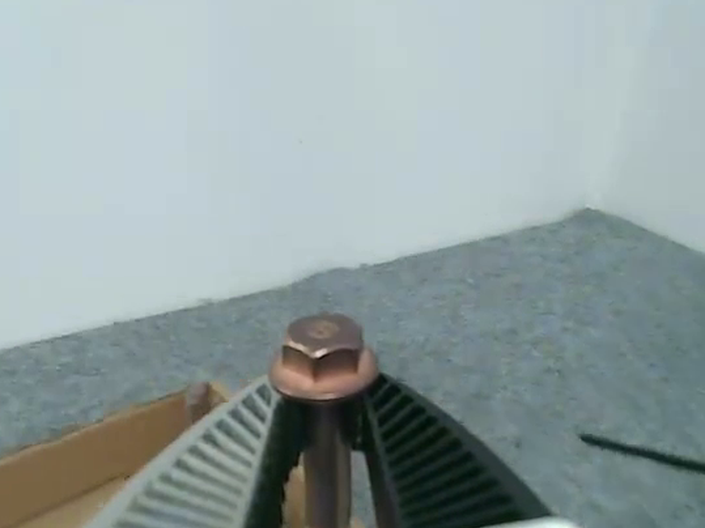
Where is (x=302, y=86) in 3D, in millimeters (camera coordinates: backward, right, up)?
(-522, -43, 154)

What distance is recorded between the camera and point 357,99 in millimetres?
559

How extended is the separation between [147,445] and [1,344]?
200 millimetres

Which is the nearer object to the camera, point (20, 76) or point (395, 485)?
point (395, 485)

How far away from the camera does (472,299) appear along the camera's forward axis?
0.555 metres

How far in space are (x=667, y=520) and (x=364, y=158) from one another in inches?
15.81

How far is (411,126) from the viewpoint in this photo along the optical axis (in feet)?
1.990

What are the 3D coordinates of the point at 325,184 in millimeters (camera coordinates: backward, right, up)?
(-582, -27, 77)

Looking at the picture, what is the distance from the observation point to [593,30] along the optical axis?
2.249ft

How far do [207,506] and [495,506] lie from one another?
0.040 meters

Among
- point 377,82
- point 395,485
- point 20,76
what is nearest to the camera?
point 395,485

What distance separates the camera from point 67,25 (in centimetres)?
40.9

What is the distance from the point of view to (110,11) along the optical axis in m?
0.417

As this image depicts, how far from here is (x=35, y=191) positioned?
1.438 feet

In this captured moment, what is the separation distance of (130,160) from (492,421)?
334mm

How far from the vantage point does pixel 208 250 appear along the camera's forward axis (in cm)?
53.9

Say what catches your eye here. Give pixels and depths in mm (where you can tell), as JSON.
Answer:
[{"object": "thin black wire", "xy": [688, 467]}, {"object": "copper bolt", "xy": [326, 467], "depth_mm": 123}, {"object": "box", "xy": [47, 475], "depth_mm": 319}]

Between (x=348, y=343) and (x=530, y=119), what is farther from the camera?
(x=530, y=119)
